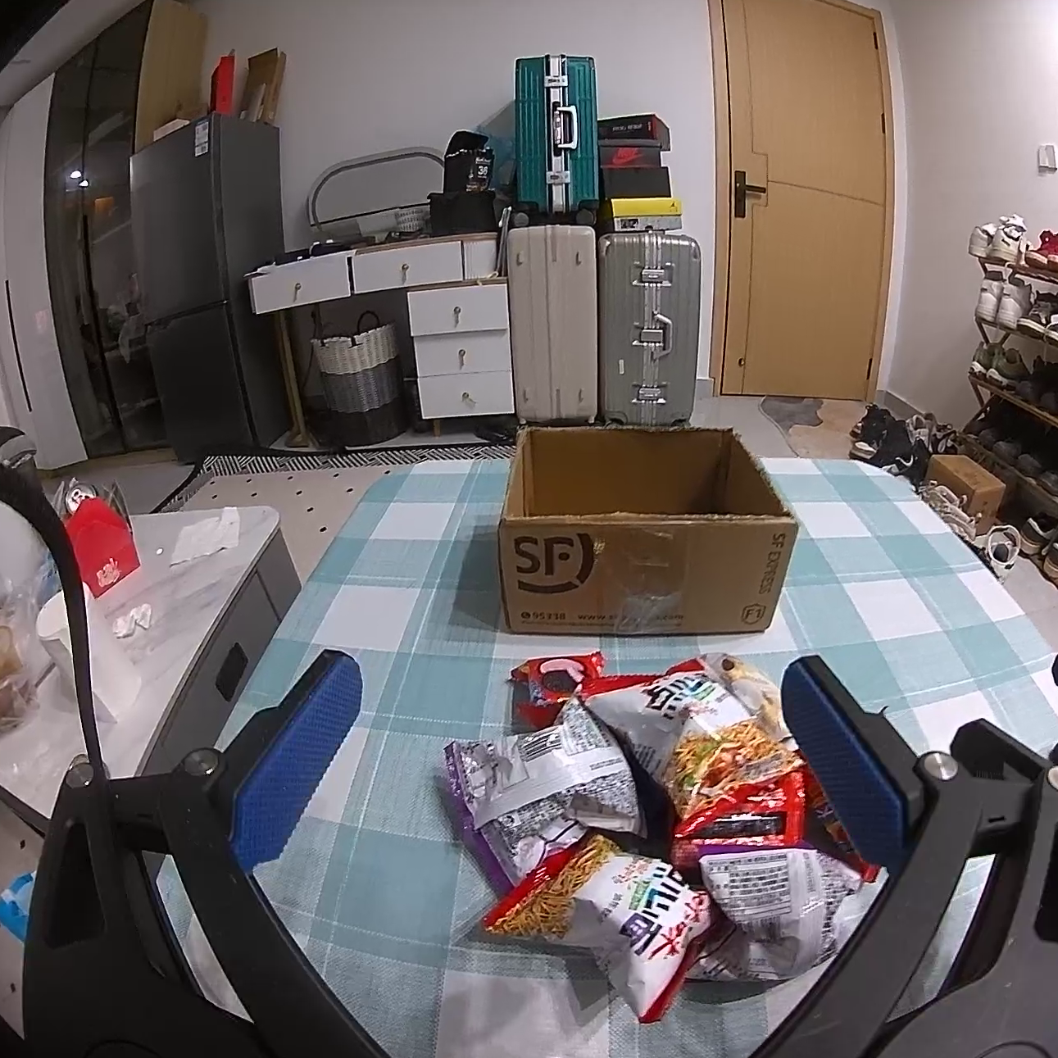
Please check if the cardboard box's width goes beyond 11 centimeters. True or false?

True

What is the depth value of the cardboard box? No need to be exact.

About 34 centimeters

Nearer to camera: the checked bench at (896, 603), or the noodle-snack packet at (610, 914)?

The noodle-snack packet

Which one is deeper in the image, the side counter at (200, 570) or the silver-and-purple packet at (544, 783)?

The side counter

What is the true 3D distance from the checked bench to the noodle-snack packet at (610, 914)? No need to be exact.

About 38 centimeters

